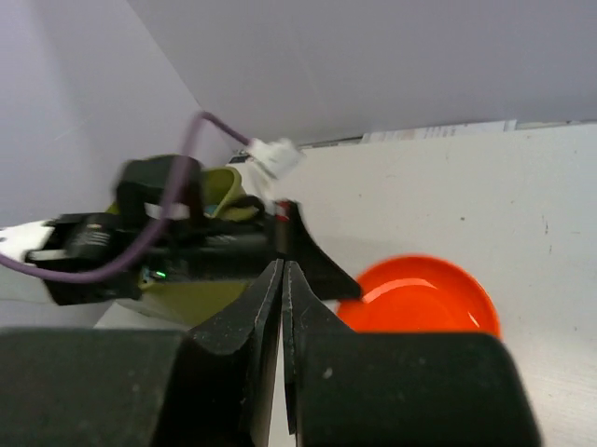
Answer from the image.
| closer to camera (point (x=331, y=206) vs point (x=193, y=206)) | point (x=193, y=206) |
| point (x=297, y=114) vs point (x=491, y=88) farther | point (x=297, y=114) |
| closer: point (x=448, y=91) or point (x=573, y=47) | point (x=573, y=47) |
